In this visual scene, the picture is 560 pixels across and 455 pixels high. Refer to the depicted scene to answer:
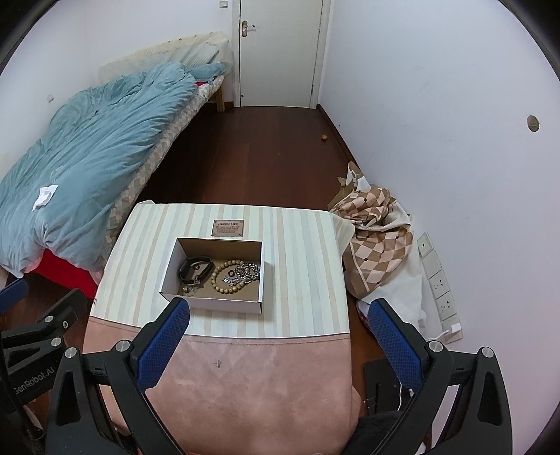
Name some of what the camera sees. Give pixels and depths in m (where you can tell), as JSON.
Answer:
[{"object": "pink cloth", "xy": [252, 385], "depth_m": 0.306}, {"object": "striped table", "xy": [301, 273], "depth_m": 0.444}, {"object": "small dark ring", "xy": [231, 272]}, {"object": "black band bracelet", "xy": [194, 267]}, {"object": "wooden bead bracelet", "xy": [219, 284]}, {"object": "white cardboard box", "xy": [224, 305], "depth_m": 0.351}]

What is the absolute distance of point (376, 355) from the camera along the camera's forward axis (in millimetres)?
711

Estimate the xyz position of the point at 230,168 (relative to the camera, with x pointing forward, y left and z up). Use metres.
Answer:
(1.359, 0.316, 0.462)

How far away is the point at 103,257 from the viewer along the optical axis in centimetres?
46.2

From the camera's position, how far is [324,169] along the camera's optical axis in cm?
141.6

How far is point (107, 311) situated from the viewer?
347mm

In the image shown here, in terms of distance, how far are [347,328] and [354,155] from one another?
1.327 m

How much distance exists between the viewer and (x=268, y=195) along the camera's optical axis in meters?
1.224

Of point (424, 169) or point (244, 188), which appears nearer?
point (424, 169)

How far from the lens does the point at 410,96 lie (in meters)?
0.668

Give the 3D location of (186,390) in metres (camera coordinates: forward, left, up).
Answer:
(0.286, 0.162, -0.268)

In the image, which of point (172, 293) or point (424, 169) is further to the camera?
point (424, 169)

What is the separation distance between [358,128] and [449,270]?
1091 mm

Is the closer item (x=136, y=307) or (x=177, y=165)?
(x=136, y=307)

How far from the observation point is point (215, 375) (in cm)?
31.0

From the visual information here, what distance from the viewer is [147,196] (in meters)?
1.172

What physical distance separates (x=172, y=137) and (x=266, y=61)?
1.589m

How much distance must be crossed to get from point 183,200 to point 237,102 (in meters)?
1.555
